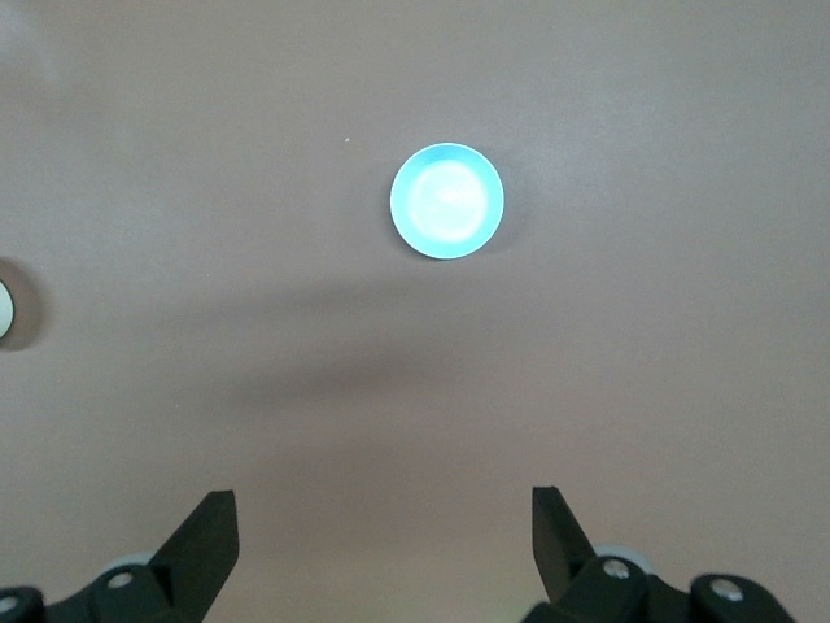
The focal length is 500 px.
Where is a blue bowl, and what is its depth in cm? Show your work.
Location: (445, 201)
Opposite edges: (446, 143), (446, 258)
Size in pixels = 258 - 143 = 115 px
True size ~ 12.6 cm
Distance = focal length * true size / size in pixels = 500 * 12.6 / 115 = 54.8 cm
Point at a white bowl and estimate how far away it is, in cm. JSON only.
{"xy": [4, 304], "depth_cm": 61.6}
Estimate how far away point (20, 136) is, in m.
0.596
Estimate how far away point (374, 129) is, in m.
0.566
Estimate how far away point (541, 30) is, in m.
0.533
